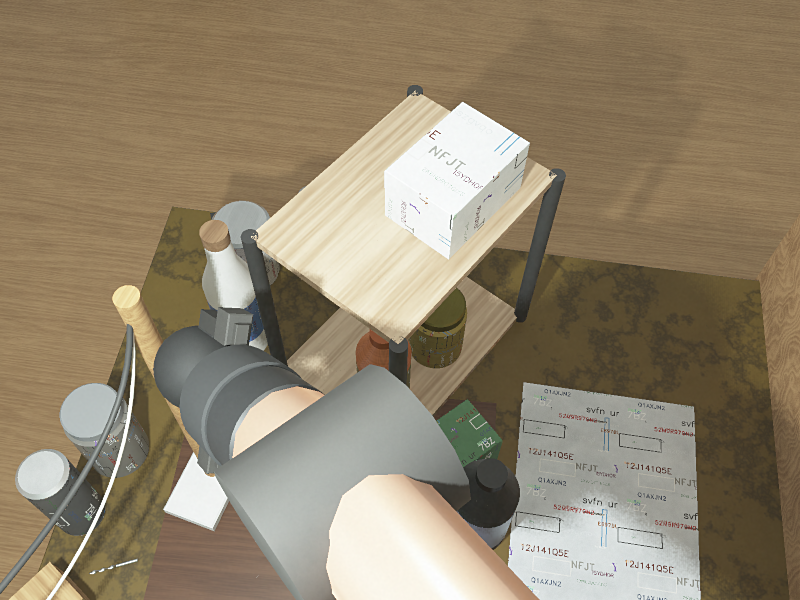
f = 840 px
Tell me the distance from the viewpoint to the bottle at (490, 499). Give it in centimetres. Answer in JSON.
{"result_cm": 81.7}
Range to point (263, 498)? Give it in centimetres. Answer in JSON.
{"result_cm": 40.5}
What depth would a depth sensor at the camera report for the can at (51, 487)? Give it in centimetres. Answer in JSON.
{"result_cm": 82.7}
